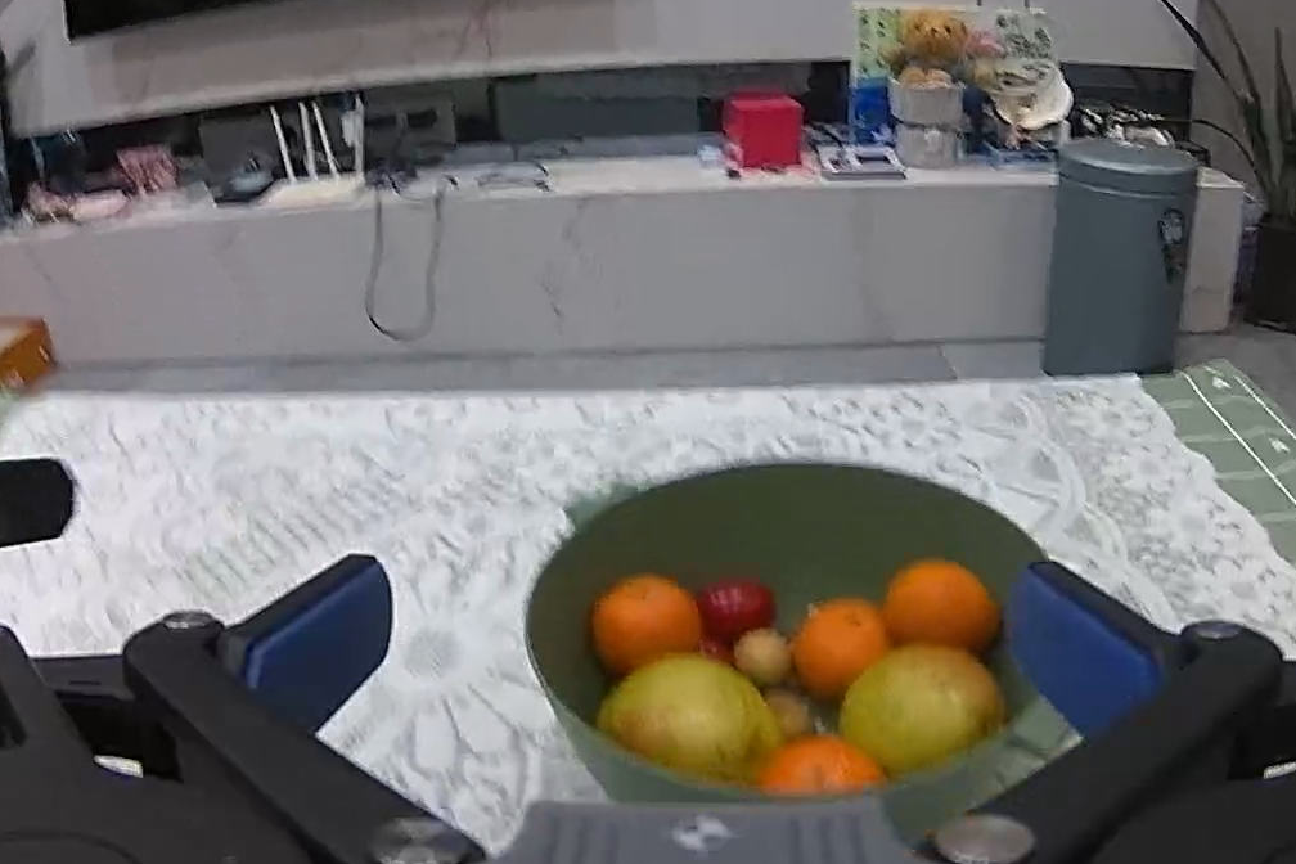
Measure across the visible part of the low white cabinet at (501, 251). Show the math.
Actual size ≈ 32.2 cm
Opposite edges: (499, 188), (506, 359)
Size in the image = √((506 - 499)² + (359 - 188)²) = 171 px
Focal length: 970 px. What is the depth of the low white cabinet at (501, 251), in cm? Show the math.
Depth = focal length × actual size / size in the image = 970 × 32.2 / 171 = 182.7 cm
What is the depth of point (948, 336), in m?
1.764
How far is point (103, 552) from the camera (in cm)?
49.6
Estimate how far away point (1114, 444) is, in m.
0.585
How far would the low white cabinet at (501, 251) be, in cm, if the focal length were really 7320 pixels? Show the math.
Depth = focal length × actual size / size in the image = 7320 × 32.2 / 171 = 1378.4 cm
